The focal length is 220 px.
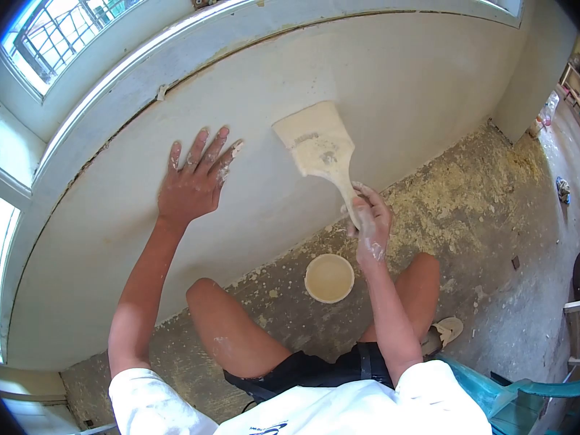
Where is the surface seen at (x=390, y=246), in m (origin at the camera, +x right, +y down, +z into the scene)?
(0.376, 0.109, 0.772)

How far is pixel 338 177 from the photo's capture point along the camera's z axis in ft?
1.039

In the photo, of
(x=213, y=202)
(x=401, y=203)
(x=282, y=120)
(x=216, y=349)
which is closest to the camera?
(x=282, y=120)

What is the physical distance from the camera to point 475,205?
74.2 cm

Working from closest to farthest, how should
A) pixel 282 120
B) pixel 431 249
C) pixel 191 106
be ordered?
pixel 191 106 < pixel 282 120 < pixel 431 249

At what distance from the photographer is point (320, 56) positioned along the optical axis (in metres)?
0.241

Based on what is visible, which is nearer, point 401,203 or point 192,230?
point 192,230

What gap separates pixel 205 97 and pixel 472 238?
3.363 ft

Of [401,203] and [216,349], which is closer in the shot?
[216,349]

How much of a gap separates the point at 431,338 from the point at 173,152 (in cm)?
91.0

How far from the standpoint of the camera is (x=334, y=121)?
31.6 cm

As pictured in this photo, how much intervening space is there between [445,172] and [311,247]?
27.60 inches

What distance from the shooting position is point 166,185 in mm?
276

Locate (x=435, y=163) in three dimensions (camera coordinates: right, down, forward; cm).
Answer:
(66.9, -25.3, 84.5)

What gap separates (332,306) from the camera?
2.426ft

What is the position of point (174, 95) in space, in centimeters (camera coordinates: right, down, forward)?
(-12.7, -13.4, 19.2)

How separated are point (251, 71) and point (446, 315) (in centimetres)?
93.7

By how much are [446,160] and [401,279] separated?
0.705 meters

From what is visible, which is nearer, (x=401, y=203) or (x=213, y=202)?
(x=213, y=202)

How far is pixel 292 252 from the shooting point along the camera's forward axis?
2.716ft

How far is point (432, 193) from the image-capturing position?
0.800m

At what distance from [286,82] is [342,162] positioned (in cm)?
14.1

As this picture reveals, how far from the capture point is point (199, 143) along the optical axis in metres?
0.258
